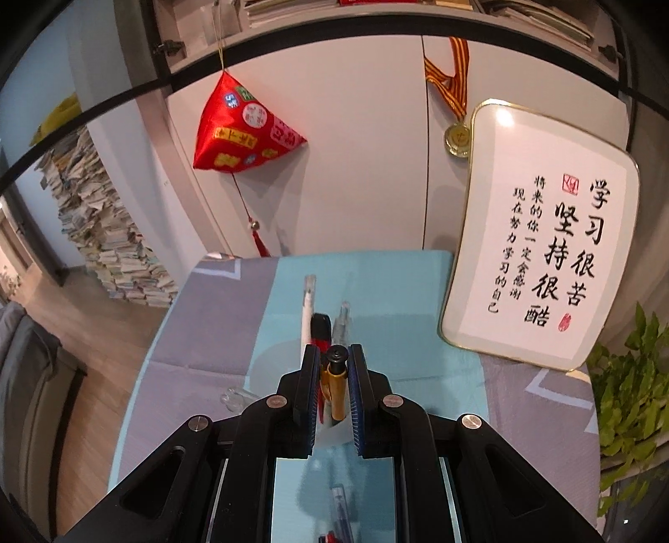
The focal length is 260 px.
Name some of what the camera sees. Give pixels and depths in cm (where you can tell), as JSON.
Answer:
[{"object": "black cap", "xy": [337, 357], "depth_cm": 11.3}, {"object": "framed calligraphy board", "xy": [540, 259], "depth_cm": 17.5}, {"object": "green plant", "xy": [627, 397]}]

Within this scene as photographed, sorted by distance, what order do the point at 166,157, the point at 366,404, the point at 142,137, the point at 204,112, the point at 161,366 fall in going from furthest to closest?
1. the point at 166,157
2. the point at 142,137
3. the point at 204,112
4. the point at 161,366
5. the point at 366,404

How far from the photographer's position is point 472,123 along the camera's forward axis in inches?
6.39

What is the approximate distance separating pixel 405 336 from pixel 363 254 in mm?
143

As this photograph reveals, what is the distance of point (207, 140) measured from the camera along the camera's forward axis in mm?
306

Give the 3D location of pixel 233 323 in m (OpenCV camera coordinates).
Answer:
(-0.130, 0.050, 0.315)

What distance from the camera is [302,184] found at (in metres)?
0.512

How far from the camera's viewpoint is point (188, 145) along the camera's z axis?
0.451m

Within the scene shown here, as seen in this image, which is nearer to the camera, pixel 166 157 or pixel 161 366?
pixel 161 366

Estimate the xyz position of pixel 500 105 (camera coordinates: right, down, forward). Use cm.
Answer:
(14.1, -15.1, 14.1)

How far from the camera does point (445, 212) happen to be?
1.661ft

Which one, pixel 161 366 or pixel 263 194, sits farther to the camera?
pixel 263 194

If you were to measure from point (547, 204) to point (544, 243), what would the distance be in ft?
0.115

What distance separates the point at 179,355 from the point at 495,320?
1.237 ft

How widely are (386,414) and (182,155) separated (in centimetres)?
64.2

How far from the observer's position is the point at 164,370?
27.7cm

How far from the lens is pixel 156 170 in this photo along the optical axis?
43.8cm

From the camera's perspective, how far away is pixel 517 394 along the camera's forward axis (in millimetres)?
195
